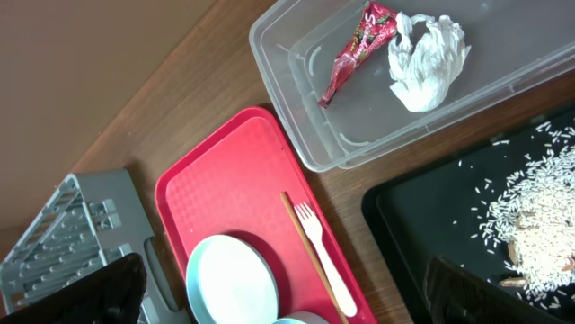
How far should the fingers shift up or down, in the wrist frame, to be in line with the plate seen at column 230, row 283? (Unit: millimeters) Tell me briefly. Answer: Offset is 313 mm down.
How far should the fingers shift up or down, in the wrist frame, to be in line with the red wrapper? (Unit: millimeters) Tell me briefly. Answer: Offset is 67 mm up.
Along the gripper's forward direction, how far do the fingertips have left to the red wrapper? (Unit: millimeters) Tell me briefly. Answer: Roughly 306 mm.
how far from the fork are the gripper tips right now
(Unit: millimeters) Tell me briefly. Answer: About 315 mm.
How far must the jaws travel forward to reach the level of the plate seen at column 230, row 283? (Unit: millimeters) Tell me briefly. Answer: 283 mm forward.
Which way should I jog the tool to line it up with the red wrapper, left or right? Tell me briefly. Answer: Right!
